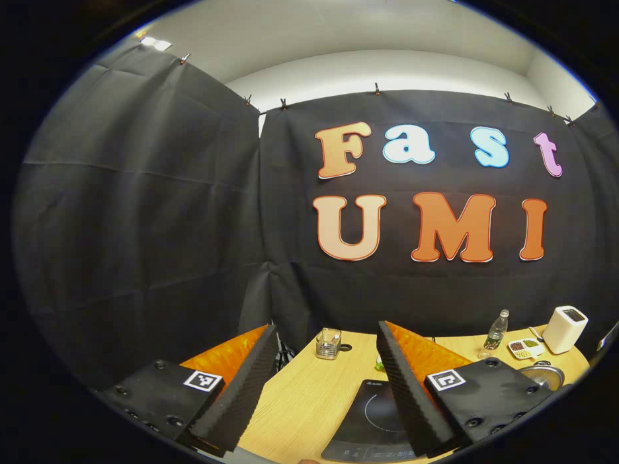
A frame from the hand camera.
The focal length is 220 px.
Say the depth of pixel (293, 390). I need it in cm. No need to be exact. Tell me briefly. In camera coordinates, pixel (293, 390) has a depth of 38 centimetres.
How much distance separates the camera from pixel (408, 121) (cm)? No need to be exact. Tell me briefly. Along the camera's viewing axis, pixel (408, 121) is 73 centimetres out.
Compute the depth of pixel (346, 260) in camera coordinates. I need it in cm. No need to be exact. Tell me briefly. The estimated depth of pixel (346, 260) from the camera is 86 centimetres.
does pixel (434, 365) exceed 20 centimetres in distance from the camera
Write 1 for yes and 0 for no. 0
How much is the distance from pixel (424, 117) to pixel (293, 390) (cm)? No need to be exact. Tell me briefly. The Euclidean distance from pixel (424, 117) to pixel (293, 390) measures 120 centimetres.
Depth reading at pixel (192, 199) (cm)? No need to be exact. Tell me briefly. Looking through the camera, pixel (192, 199) is about 65 centimetres away.
